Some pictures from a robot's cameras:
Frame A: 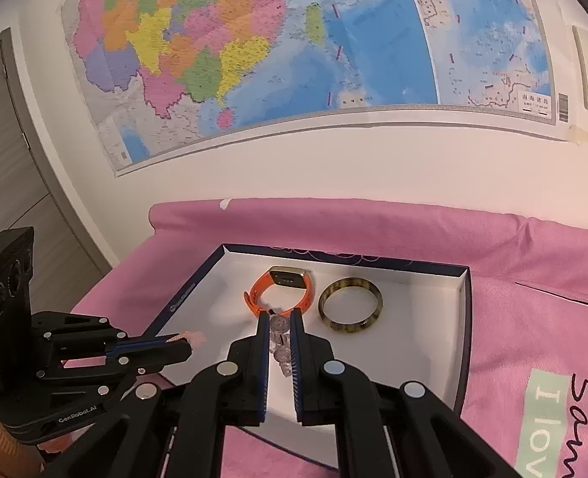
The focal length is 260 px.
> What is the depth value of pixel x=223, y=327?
Around 259 mm.
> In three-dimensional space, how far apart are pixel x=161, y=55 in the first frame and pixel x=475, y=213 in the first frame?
Roughly 491 mm.
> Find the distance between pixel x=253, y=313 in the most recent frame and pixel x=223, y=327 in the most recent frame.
That's roughly 37 mm.
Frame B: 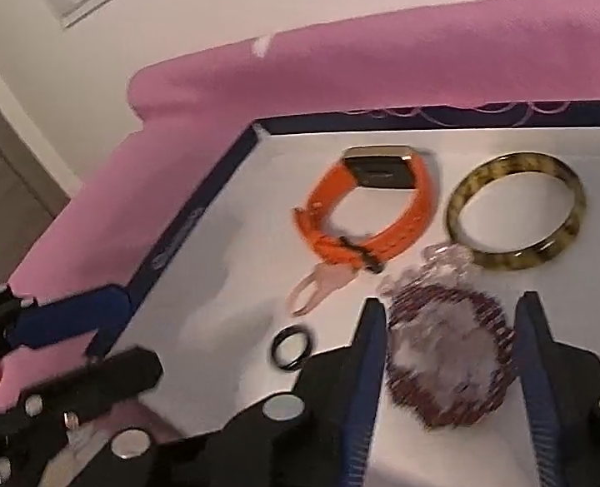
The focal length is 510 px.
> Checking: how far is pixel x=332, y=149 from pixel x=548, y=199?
~139 mm
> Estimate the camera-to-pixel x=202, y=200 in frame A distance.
Depth: 470 mm.
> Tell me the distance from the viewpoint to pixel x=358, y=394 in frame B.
The depth is 91 mm.
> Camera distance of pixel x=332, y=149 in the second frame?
About 300 mm from the camera.
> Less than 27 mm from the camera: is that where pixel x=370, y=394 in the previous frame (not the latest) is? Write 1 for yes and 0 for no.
0
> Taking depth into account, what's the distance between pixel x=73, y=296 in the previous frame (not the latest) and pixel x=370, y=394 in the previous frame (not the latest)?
About 1585 mm, straight-line.
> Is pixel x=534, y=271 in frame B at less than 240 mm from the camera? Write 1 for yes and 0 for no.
1
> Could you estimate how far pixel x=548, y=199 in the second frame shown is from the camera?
It's about 198 mm away.
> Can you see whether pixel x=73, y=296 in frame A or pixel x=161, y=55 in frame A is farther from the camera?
Pixel x=73, y=296 in frame A is deeper.
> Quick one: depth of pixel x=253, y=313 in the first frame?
It's 266 mm away.
